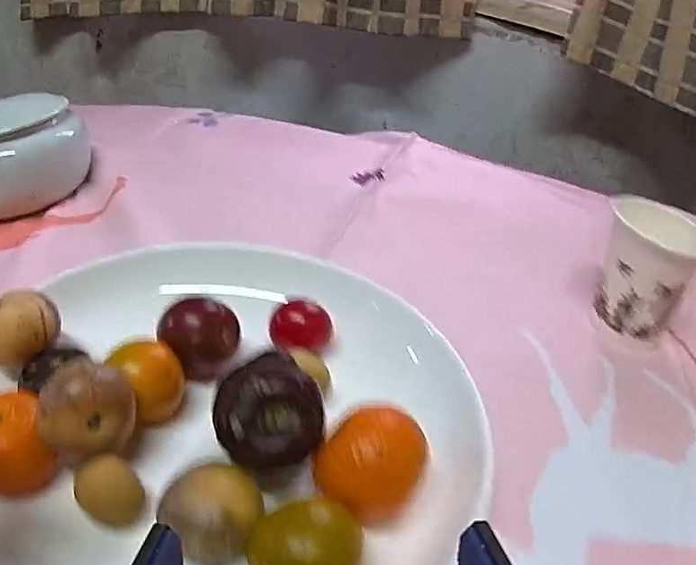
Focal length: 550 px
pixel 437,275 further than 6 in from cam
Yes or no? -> Yes.
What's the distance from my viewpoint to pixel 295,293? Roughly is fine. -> Roughly 0.31 m from the viewpoint.
